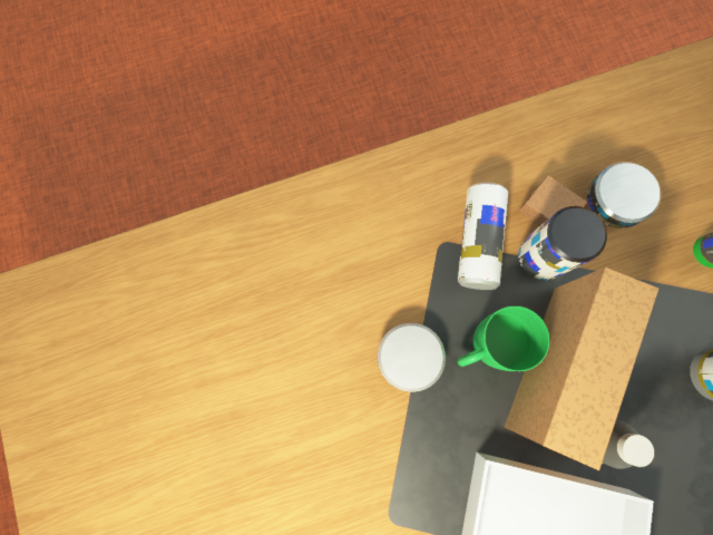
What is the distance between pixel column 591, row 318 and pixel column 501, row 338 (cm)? 15.1
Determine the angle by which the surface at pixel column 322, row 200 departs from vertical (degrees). 90
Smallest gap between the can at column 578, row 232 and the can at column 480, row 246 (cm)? 2.6
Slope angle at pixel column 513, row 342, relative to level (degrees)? 0
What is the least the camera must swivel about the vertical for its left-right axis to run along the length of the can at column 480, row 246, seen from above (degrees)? 82
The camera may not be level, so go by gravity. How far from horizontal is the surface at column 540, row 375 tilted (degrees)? 90
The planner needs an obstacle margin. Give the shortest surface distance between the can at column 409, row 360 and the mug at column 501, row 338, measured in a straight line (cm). 1.5
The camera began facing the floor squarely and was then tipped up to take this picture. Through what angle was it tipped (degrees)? 11
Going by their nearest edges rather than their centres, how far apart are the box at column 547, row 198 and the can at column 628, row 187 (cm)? 1.5
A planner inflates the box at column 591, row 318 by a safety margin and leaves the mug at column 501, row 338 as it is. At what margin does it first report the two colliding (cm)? 0.5
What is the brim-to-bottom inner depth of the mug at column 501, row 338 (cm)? 7.0
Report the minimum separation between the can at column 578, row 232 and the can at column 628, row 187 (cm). 6.0
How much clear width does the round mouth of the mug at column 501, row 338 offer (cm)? 7.3
